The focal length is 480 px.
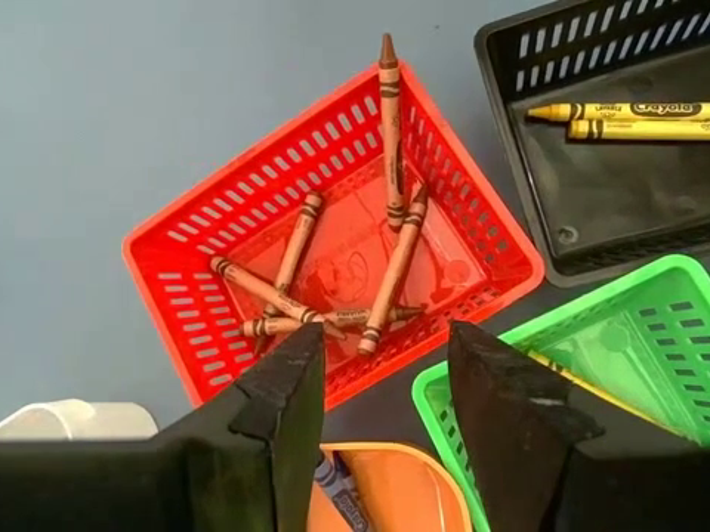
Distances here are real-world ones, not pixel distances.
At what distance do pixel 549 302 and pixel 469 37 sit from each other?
0.473 feet

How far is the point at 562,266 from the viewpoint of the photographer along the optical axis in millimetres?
210

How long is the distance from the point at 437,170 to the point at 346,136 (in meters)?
0.046

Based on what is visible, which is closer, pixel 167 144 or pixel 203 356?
pixel 203 356

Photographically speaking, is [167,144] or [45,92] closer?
[167,144]

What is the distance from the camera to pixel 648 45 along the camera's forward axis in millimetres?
221

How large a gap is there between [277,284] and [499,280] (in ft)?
0.360

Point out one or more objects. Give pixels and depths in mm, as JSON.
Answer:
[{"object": "red tray", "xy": [191, 297], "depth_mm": 235}, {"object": "green tray", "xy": [672, 297], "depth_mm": 187}]

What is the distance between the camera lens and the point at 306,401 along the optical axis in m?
0.073

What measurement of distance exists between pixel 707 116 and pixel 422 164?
0.128 metres

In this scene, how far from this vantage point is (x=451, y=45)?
0.841 feet

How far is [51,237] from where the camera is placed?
0.297m

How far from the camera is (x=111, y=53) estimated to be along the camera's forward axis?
303 millimetres

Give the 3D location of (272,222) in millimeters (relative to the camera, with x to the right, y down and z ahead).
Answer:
(-45, -24, 261)

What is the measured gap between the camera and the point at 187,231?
9.12 inches

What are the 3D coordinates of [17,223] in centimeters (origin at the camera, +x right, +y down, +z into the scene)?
(-21.9, -2.7, 30.3)

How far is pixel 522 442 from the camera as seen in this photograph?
7.3cm

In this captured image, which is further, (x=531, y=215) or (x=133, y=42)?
(x=133, y=42)
